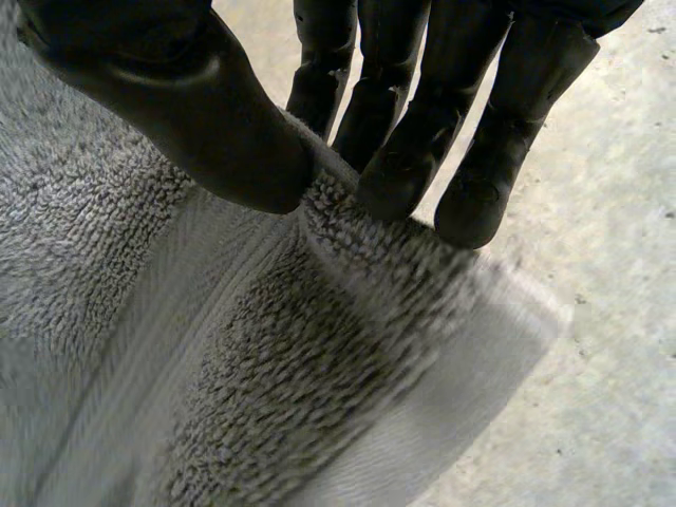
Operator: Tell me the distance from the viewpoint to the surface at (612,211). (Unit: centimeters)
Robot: 56 cm
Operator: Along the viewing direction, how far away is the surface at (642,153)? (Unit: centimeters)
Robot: 55 cm
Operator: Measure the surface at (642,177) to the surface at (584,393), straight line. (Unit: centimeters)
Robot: 30 cm
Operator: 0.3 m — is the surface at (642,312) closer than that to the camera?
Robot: no
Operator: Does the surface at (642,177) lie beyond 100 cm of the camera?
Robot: no
